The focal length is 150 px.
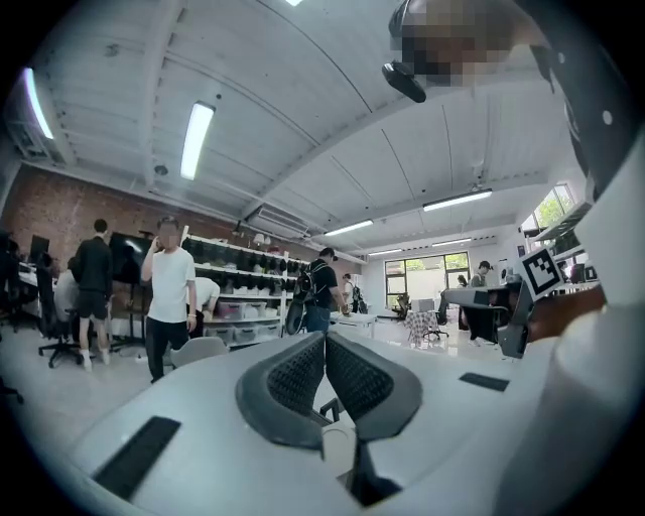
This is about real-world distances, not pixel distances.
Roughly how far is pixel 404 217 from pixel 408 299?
3.106m

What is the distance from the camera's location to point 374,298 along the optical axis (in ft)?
18.206

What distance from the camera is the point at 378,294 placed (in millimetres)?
5496

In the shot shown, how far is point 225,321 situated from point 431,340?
14.174 feet

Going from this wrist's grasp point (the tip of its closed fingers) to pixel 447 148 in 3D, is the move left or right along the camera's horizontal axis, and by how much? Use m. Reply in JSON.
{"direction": "right", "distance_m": 1.614}

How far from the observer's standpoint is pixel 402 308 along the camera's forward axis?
15.692ft

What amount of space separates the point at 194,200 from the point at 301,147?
2.479 metres

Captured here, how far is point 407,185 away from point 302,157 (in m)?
1.794

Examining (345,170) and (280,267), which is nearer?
(345,170)

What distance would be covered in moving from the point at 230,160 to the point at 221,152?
0.185 meters

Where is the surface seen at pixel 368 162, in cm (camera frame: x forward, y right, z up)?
(191.4, 62.7, 135.6)

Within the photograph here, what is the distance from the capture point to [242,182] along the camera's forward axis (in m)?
2.324

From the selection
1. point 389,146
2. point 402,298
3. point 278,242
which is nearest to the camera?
point 389,146

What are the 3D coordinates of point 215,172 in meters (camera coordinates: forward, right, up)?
(1.990, -1.776, 1.398)

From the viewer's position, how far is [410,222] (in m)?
3.582

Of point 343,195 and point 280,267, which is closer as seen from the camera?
point 343,195

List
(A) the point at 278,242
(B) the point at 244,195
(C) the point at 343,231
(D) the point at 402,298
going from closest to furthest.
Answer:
1. (B) the point at 244,195
2. (C) the point at 343,231
3. (A) the point at 278,242
4. (D) the point at 402,298

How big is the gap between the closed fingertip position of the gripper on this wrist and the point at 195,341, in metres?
1.233

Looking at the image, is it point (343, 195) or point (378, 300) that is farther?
point (378, 300)

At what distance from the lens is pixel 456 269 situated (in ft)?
14.814

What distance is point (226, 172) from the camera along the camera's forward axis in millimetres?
2031

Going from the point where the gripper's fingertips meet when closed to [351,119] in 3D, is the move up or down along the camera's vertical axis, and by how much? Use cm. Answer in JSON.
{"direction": "up", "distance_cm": 155.5}

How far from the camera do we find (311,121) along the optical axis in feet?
4.394

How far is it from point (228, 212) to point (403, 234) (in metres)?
4.846

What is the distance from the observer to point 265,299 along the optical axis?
9.873 feet

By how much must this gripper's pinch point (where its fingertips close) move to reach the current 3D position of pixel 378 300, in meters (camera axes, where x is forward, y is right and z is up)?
(5.369, 2.047, -1.561)

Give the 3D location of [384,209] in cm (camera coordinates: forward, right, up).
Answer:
(303.0, 128.1, 104.4)
